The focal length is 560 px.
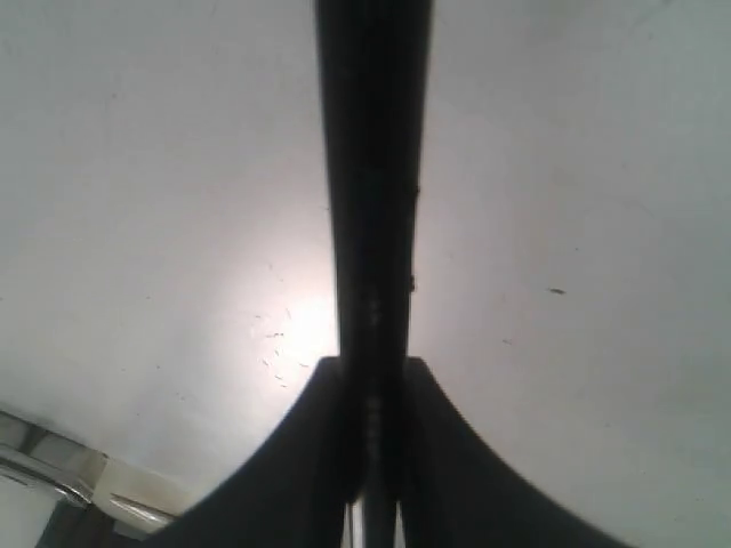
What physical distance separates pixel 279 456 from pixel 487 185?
0.331 ft

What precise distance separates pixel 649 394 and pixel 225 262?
17.0cm

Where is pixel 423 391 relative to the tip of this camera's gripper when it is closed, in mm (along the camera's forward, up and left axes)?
(-24, 8, -8)

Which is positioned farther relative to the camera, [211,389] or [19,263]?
[211,389]

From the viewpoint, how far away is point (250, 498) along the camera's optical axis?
0.07m

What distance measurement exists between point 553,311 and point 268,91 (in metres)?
0.12

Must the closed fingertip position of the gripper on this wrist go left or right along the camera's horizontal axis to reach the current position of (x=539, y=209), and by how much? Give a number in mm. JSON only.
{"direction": "right", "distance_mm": 47}

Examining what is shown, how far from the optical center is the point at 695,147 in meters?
0.13

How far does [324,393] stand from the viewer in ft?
0.31

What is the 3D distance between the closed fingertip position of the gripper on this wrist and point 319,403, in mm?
31

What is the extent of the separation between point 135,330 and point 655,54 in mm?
304

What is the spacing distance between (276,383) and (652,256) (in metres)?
0.23

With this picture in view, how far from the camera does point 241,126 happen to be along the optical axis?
6.58 inches

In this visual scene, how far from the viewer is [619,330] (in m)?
0.18

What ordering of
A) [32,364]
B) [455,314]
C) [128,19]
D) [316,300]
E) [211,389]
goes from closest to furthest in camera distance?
[128,19] < [455,314] < [316,300] < [211,389] < [32,364]

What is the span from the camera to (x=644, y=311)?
173 mm

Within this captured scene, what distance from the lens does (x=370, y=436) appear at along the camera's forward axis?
0.10 m

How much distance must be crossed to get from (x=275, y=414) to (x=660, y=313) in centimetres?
26.5

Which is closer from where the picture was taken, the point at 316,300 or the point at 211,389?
the point at 316,300

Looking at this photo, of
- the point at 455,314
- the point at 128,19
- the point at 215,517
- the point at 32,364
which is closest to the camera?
the point at 215,517

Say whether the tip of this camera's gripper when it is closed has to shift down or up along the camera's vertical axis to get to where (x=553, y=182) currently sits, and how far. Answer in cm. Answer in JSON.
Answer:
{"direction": "up", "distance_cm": 4.9}

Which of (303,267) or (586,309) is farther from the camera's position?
(303,267)

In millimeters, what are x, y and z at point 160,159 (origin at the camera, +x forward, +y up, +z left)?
(193, 30, 69)

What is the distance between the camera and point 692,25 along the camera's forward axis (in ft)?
0.35

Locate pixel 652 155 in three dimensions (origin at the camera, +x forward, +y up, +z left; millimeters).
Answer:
(131, 21, -67)

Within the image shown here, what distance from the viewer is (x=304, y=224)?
0.20 m

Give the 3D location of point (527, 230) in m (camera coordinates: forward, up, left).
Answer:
(0.163, 0.005, -0.047)
